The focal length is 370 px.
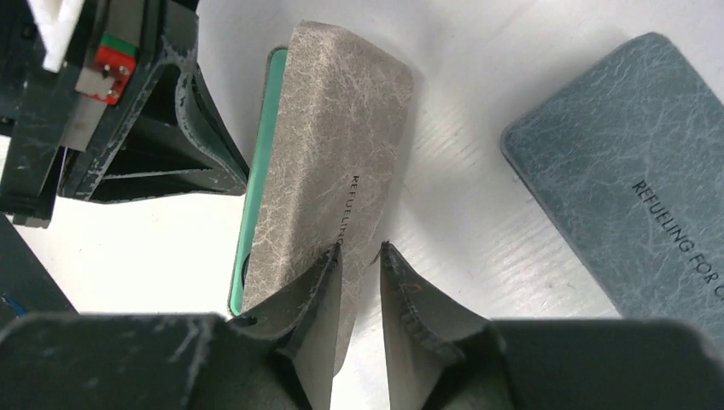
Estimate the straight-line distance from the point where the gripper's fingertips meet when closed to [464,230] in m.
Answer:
0.069

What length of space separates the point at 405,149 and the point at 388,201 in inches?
1.14

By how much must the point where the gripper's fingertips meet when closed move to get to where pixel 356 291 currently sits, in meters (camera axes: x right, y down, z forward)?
(-0.001, 0.026, 0.034)

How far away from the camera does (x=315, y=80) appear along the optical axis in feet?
0.407

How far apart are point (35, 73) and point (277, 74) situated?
90mm

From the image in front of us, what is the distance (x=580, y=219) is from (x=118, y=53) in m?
0.162

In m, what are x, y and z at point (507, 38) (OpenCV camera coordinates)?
(0.068, -0.076, 0.171)

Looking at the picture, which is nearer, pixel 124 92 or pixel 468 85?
pixel 124 92

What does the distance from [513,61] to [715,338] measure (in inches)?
5.40

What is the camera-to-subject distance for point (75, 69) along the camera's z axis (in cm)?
8.9

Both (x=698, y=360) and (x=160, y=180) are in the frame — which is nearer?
(x=698, y=360)

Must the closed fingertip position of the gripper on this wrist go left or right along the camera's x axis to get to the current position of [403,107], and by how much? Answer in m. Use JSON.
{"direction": "right", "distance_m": 0.020}

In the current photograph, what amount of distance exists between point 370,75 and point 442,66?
5.5 cm

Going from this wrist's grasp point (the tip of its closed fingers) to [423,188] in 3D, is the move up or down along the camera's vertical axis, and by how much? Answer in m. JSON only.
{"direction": "up", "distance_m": 0.026}

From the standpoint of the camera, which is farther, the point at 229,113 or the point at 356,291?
the point at 229,113

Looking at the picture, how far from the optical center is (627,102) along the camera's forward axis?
0.134 metres

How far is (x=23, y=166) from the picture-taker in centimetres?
11.4

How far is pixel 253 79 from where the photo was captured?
21.1 centimetres

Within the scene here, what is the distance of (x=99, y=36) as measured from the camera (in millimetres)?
90

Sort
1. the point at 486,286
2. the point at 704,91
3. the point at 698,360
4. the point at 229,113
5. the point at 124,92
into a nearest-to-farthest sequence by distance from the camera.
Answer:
the point at 698,360
the point at 124,92
the point at 704,91
the point at 486,286
the point at 229,113

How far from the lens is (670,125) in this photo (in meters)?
0.131

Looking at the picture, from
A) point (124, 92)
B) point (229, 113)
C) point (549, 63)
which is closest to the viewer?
point (124, 92)

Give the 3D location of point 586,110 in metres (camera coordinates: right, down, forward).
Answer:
(0.084, -0.035, 0.138)

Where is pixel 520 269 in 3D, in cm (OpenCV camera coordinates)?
(8.1, 3.4, 18.7)

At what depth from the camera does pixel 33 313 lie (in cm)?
30.4

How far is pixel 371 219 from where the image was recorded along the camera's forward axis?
175mm

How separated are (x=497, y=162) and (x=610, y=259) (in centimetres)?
6.5
